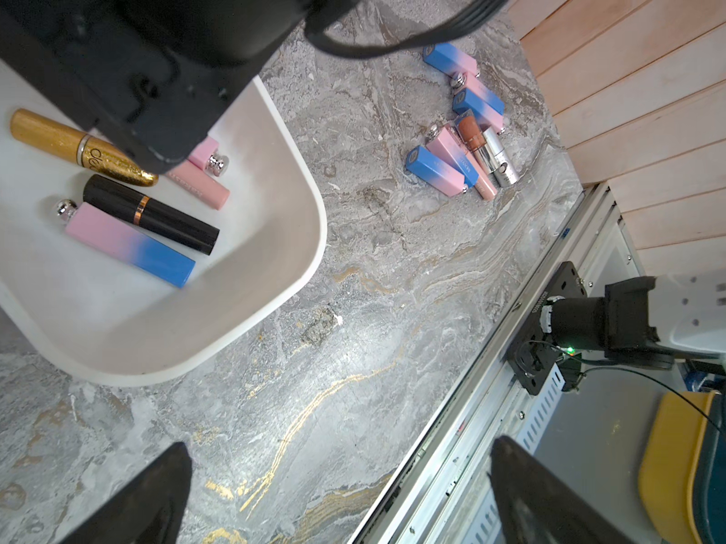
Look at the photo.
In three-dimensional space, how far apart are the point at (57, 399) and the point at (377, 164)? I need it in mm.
about 306 mm
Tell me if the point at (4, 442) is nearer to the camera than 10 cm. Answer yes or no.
no
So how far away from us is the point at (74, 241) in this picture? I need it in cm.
about 18.0 cm
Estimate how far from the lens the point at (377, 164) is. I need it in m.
about 0.320 m
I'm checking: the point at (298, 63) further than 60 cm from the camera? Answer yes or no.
no
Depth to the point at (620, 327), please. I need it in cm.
about 35.2 cm
